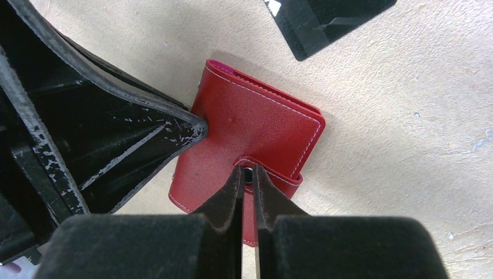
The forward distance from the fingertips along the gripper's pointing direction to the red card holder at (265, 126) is 15 mm.
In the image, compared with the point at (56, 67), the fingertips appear lower.
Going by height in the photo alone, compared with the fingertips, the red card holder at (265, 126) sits higher.
